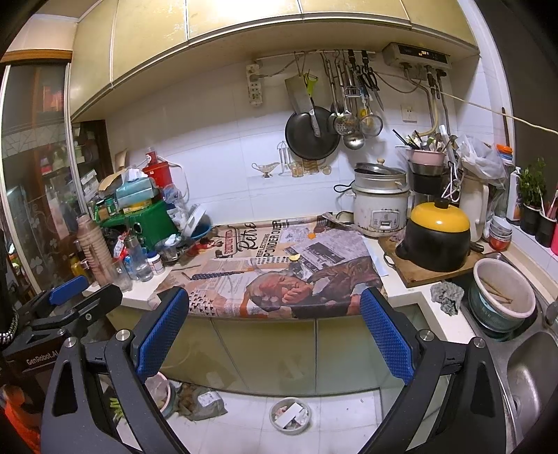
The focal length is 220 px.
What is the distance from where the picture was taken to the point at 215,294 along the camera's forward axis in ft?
2.017

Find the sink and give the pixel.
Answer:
(530,370)

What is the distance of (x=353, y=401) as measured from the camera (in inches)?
30.43

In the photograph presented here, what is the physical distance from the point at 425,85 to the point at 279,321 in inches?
44.96

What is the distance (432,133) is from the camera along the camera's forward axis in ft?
2.257

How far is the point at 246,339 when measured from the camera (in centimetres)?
63.8

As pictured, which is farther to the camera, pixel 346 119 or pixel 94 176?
pixel 94 176

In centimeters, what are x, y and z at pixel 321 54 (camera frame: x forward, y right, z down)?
(65.0, 19.8, -73.0)

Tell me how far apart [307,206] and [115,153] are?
1144 mm

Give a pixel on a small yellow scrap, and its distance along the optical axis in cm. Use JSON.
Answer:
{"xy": [295, 257], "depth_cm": 74.9}

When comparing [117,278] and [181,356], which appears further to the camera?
[181,356]

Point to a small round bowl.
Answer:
(290, 416)

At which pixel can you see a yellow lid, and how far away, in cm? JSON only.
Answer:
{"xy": [440, 219], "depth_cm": 47.8}

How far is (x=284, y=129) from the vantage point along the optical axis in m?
0.852

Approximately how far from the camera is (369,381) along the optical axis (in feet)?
2.407

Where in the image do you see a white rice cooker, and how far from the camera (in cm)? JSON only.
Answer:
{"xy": [380, 203], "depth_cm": 69.7}

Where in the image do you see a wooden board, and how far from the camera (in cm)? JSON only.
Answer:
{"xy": [419, 276], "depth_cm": 49.5}

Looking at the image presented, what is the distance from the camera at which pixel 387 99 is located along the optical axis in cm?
72.1

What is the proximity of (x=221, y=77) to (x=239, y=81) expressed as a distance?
9.0 cm

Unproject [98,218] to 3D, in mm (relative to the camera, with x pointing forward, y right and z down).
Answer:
(786, -849, -60)

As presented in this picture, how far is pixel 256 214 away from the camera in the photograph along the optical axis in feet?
3.396

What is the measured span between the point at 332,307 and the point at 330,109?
0.746m
